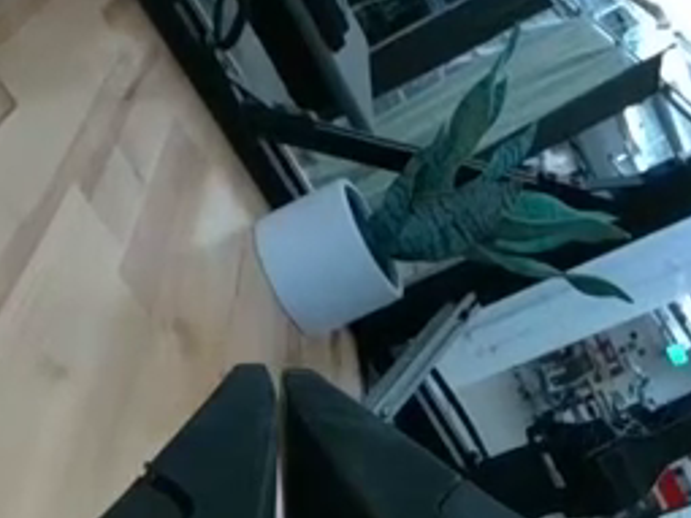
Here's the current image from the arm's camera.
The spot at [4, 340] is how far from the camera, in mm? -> 300 millimeters or so.
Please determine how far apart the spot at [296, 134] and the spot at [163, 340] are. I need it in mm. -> Roughly 328 millimeters.
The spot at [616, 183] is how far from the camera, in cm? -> That's 70.2 centimeters.
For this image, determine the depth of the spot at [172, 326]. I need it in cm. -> Somewhere near 44.1 centimeters.
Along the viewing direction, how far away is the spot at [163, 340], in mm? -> Its depth is about 425 millimeters.
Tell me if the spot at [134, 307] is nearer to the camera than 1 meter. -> yes
